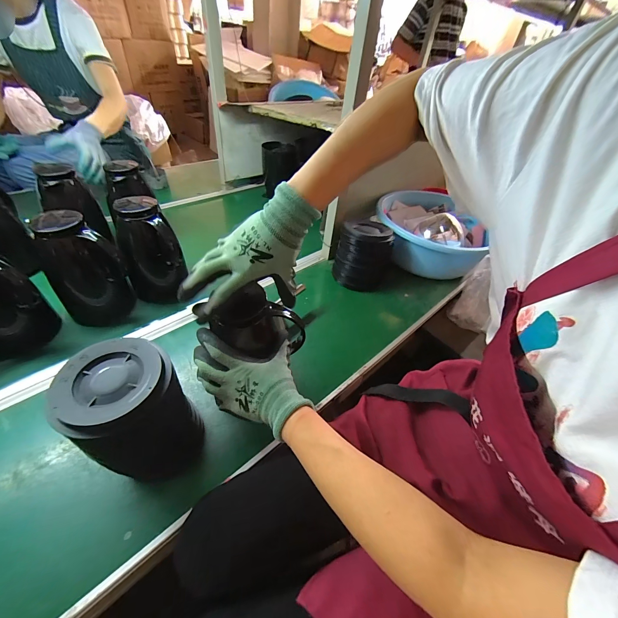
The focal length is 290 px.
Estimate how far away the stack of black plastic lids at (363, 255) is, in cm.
78.8
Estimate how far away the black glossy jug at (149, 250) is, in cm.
65.1
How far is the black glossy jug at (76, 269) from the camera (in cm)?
58.7
